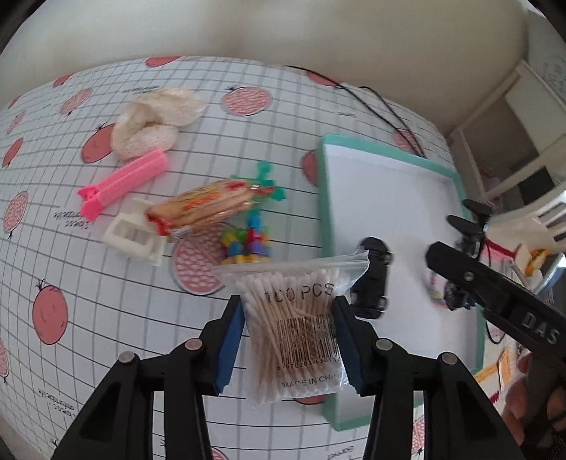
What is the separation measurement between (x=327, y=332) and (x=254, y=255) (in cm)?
7.7

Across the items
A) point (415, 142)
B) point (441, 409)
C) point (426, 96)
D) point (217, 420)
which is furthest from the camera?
point (426, 96)

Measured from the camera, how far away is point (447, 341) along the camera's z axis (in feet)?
0.66

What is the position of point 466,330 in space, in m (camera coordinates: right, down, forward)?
(0.244, 0.130, 0.210)

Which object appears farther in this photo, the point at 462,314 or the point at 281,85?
the point at 281,85

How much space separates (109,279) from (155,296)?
2.03 inches

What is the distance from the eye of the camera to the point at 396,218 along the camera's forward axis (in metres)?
0.24

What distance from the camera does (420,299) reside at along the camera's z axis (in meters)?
0.21

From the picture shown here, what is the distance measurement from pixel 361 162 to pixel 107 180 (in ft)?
0.91

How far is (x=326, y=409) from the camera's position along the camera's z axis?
0.498ft

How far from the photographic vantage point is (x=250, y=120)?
25.2cm

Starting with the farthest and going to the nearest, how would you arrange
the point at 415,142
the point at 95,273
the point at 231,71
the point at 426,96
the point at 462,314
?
the point at 426,96
the point at 415,142
the point at 231,71
the point at 462,314
the point at 95,273

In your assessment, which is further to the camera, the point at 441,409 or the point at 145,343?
the point at 145,343

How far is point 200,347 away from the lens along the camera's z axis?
0.235 feet

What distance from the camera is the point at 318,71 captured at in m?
0.37

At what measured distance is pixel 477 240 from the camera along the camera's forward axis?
0.386 ft

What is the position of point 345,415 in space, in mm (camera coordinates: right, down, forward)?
(59, 172, 158)

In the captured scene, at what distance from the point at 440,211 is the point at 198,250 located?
301mm

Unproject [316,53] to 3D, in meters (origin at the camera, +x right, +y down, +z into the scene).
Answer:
(0.060, -0.334, 0.336)

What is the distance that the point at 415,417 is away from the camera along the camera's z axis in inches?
6.51

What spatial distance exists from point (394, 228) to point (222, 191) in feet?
0.60

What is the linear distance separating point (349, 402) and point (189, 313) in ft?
0.55

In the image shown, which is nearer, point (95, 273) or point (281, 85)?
point (95, 273)
